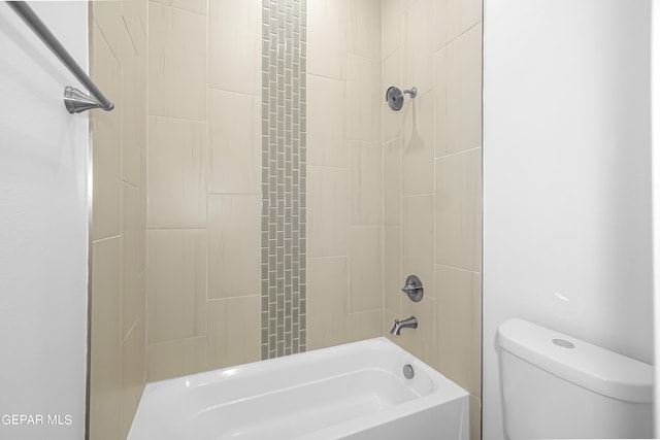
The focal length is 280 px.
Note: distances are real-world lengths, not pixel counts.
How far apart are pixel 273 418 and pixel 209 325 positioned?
1.78 ft

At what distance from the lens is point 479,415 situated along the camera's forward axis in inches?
43.1

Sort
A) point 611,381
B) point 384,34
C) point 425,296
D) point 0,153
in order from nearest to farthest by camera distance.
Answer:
point 0,153
point 611,381
point 425,296
point 384,34

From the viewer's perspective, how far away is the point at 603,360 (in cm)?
66

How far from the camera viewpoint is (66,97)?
1.73 ft

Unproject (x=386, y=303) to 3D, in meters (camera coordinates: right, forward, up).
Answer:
(0.34, 1.69, -0.50)

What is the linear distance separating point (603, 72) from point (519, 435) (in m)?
1.00

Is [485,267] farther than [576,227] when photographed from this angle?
Yes

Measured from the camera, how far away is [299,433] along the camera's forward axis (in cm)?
130

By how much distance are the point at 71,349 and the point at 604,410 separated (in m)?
1.11

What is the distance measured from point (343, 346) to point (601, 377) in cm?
117

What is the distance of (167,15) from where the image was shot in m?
1.25

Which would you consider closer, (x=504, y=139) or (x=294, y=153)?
(x=504, y=139)

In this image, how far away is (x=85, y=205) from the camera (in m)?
0.61

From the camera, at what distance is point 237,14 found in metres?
1.36

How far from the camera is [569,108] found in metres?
0.80

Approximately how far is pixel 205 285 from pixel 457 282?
1.14m

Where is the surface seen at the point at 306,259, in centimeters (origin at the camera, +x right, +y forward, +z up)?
(-13, 154, -21)

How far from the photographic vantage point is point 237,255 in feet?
4.55

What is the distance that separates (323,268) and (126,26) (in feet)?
4.19

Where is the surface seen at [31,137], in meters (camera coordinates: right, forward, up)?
(-0.46, 0.44, 0.13)

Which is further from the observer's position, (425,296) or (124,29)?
(425,296)

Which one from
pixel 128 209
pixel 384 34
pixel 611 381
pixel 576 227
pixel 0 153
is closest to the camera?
pixel 0 153
